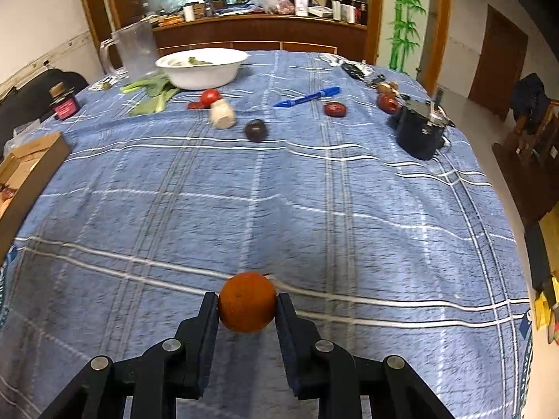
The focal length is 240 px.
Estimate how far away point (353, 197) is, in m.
0.19
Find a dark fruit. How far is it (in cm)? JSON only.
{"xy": [255, 129], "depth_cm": 23.4}
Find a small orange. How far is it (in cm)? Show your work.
Pixel: (246, 297)
Edges: (219, 302), (275, 302)
Apparent size = 275 - 219 = 56 px
Physical size ≈ 2.7 cm
Depth = focal length * physical size / apparent size = 240 * 2.7 / 56 = 11.6 cm
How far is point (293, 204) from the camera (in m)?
0.19
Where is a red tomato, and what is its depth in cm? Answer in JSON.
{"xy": [209, 95], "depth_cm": 28.4}
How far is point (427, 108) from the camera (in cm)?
19.1
